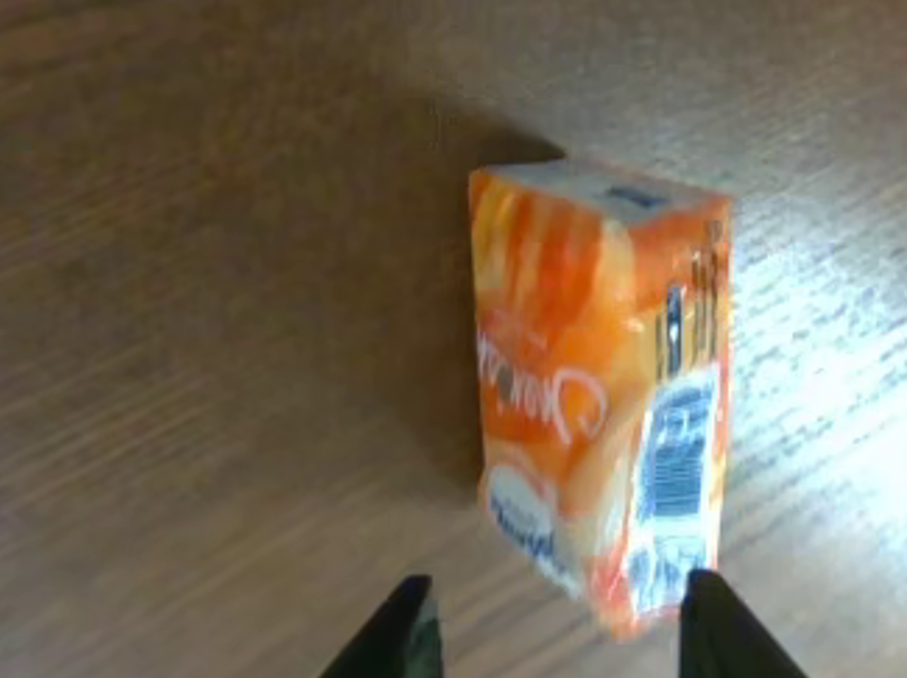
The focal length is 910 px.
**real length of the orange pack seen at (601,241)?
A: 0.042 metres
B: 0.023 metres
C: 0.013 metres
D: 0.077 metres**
D

